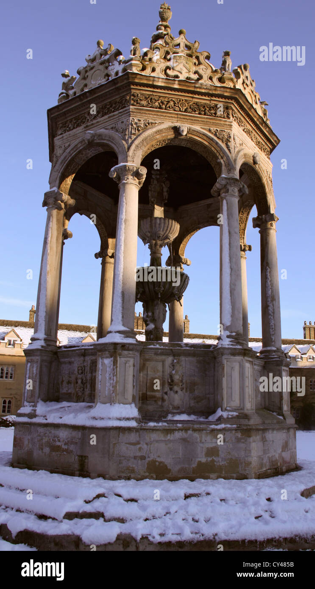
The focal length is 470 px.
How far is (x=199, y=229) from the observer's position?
50.0 ft

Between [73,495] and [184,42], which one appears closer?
[73,495]

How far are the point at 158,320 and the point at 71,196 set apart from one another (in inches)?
184

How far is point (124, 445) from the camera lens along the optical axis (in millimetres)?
8156

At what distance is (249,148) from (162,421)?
273 inches

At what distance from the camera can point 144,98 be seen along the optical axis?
10.3 m

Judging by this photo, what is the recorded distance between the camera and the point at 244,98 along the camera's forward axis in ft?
35.7

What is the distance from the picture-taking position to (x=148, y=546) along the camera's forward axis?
5.70 metres

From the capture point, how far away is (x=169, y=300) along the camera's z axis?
41.0 feet

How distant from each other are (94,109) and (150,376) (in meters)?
6.26

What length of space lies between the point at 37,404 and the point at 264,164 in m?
8.25

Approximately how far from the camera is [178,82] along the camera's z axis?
10.3 meters

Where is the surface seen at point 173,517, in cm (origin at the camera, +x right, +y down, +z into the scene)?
(21, 293, 615)

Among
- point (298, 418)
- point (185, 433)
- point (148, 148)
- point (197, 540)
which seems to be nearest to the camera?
point (197, 540)

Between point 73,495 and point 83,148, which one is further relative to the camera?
point 83,148

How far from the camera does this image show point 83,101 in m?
11.0

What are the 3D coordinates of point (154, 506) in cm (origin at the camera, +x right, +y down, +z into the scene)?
(-3, 289, 637)

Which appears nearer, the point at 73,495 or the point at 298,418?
the point at 73,495

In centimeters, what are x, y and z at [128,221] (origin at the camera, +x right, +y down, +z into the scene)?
(-60, -150, 959)

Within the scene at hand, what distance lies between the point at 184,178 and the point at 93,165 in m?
2.67

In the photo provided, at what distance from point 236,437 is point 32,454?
4.07 meters

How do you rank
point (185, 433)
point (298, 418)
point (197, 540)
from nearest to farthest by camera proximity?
point (197, 540) → point (185, 433) → point (298, 418)

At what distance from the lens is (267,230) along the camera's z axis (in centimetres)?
1216
